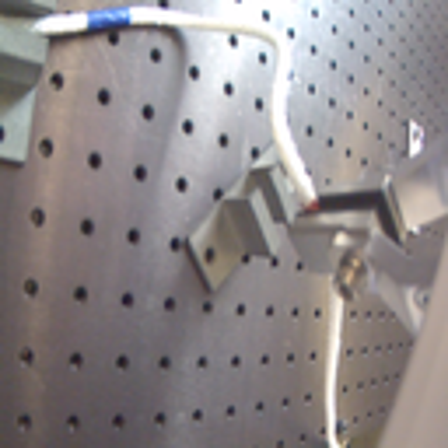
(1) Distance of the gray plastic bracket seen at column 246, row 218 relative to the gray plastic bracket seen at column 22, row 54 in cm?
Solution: 13.0
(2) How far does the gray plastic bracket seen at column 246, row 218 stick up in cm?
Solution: 2.9
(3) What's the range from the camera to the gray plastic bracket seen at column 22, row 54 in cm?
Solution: 12.6
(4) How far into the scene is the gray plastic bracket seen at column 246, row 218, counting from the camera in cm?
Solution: 20.3
